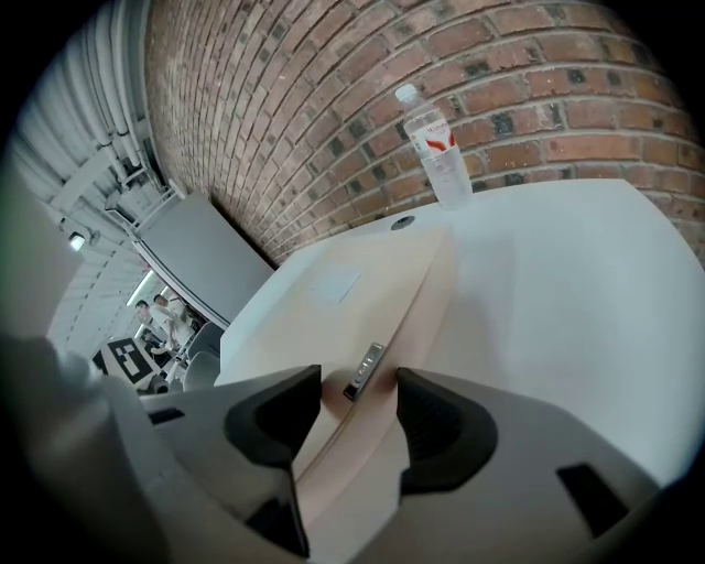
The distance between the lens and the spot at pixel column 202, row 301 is 32.7 in.
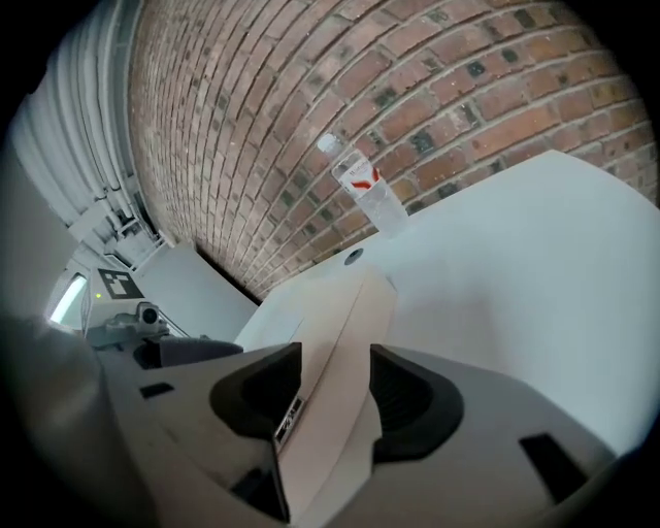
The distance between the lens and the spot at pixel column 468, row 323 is 4.2 in.
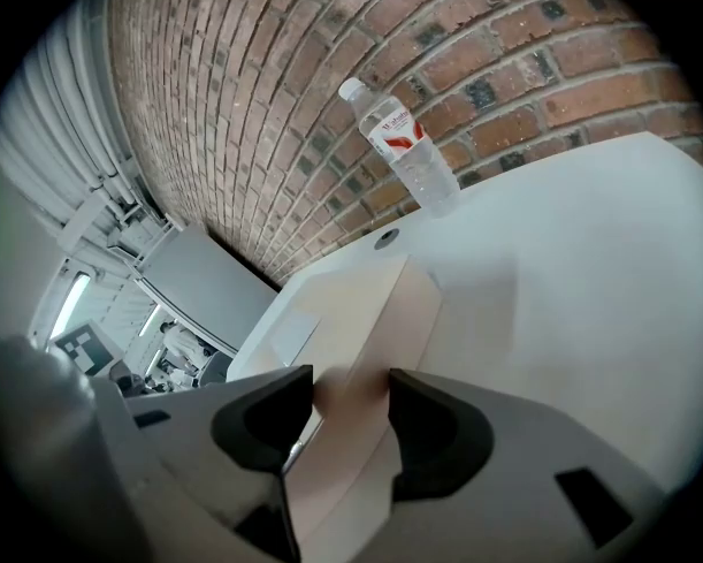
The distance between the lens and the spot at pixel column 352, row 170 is 13.2 in.
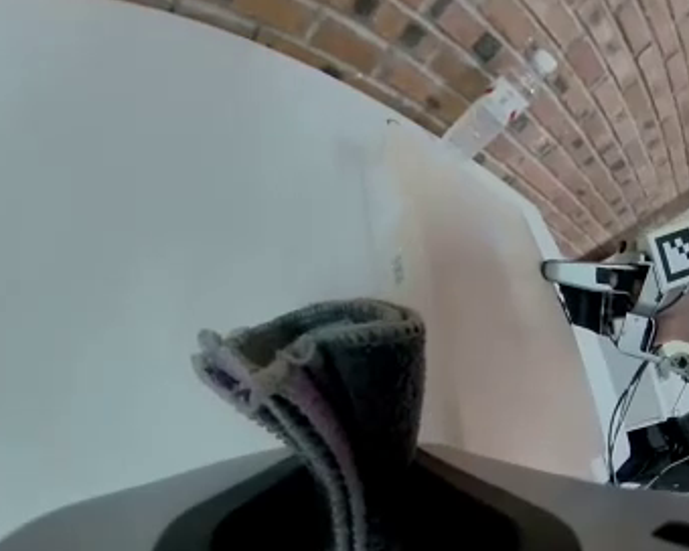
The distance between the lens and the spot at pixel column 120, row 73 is 8.9 in.
